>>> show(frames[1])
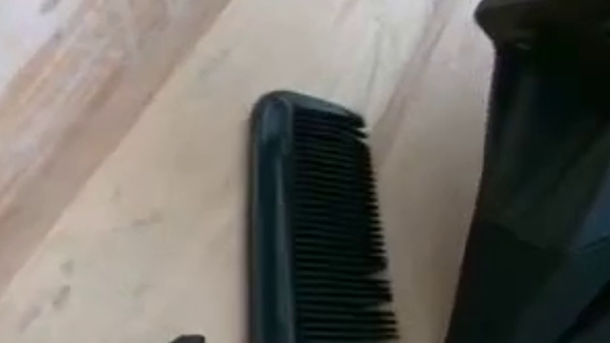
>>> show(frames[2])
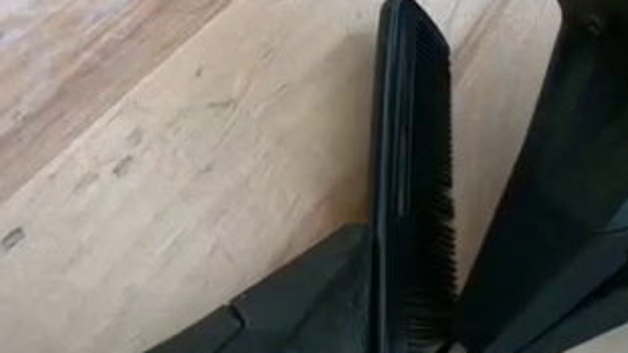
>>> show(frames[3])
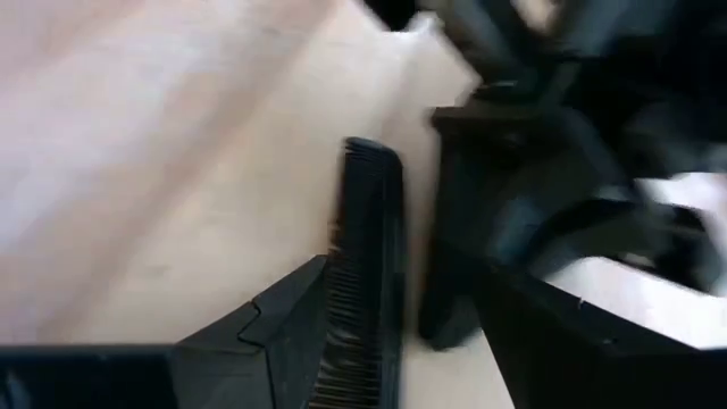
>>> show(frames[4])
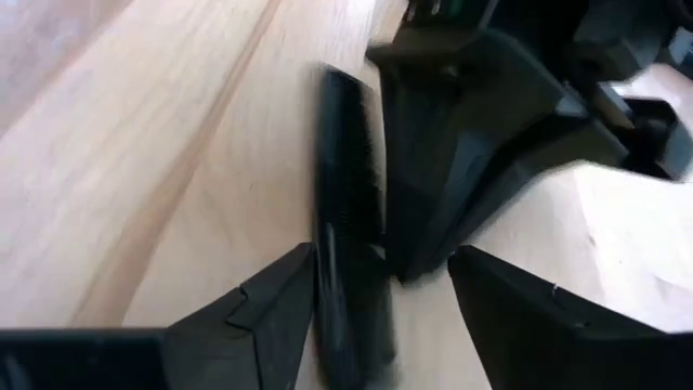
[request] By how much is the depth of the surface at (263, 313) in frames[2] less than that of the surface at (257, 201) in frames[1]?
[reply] 5 cm
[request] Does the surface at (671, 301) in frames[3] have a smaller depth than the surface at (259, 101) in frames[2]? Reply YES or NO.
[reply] NO
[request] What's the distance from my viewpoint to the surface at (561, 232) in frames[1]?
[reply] 11 cm
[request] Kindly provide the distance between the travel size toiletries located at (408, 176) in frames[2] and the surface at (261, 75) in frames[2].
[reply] 3 cm
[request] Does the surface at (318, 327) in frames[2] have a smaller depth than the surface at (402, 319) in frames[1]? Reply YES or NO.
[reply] YES
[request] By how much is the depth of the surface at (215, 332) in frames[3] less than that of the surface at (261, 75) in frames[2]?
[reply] 6 cm
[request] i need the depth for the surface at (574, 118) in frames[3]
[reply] 11 cm
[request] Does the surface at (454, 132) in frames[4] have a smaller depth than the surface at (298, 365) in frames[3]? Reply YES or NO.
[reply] NO
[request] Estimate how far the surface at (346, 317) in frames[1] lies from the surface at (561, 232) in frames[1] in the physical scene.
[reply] 4 cm
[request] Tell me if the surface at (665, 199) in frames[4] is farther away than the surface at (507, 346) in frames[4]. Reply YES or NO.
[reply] YES
